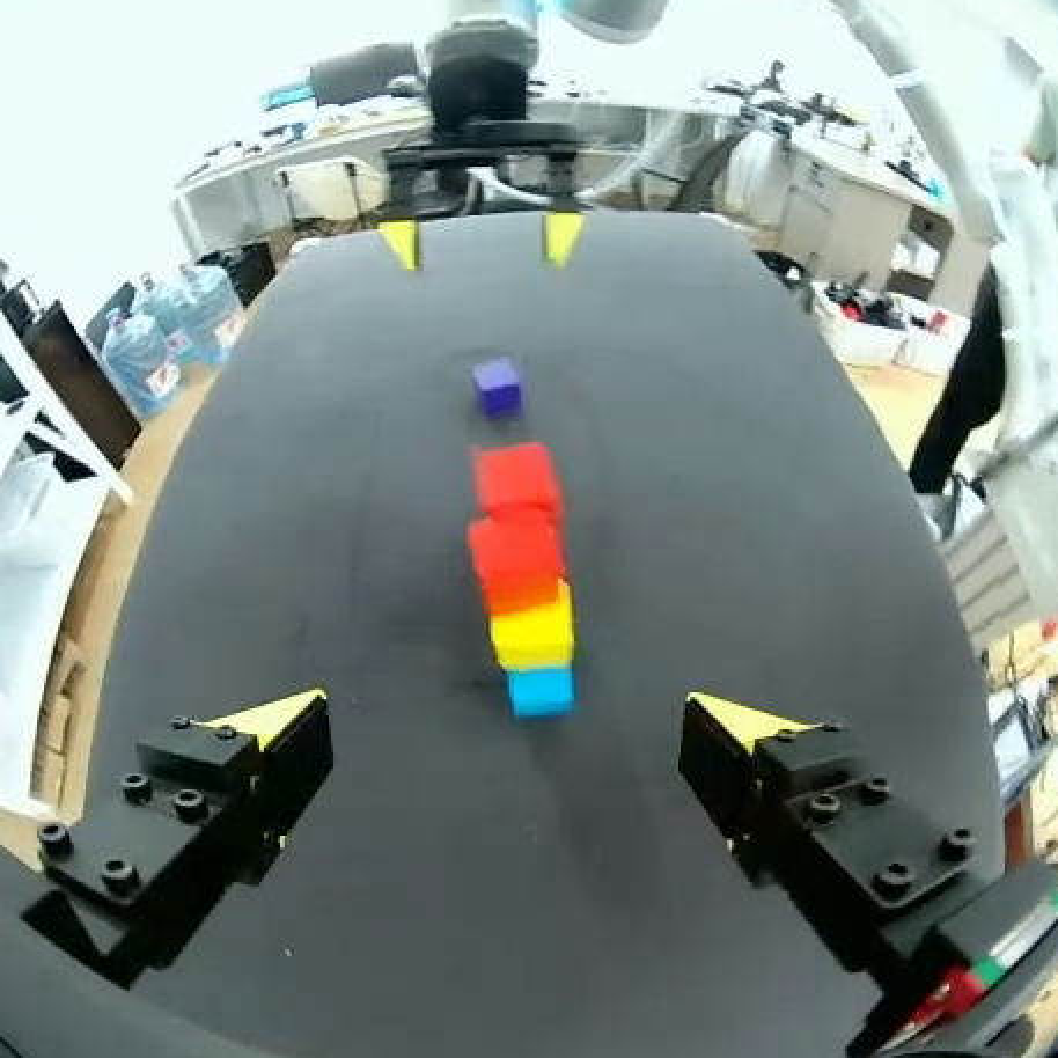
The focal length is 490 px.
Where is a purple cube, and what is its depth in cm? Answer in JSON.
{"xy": [498, 383], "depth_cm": 36.6}
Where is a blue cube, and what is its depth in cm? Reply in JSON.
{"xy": [545, 688], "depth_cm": 23.5}
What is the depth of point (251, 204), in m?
2.369
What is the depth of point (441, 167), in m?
0.278
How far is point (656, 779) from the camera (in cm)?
23.2
